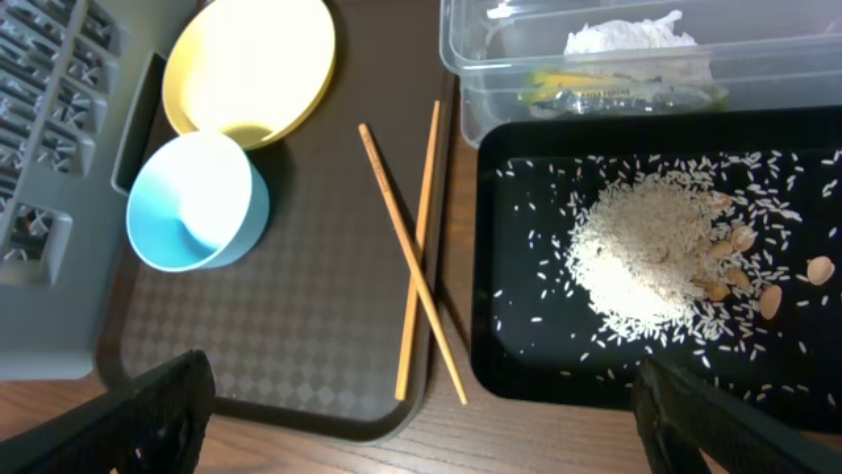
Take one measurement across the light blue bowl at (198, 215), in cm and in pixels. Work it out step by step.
Real size ≈ 11.7 cm
Edges: (128, 209), (266, 191)
Size in pixels = √((266 - 128)² + (209 - 191)²) = 139 px
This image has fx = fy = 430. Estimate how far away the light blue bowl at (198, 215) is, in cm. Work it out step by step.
Depth = focal length · real size / size in pixels = 430 · 11.7 / 139 = 36.2 cm
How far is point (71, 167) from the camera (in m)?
0.361
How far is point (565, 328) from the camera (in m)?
0.296
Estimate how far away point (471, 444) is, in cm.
29.2
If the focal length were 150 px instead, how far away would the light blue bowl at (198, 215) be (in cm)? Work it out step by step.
Depth = focal length · real size / size in pixels = 150 · 11.7 / 139 = 12.6 cm
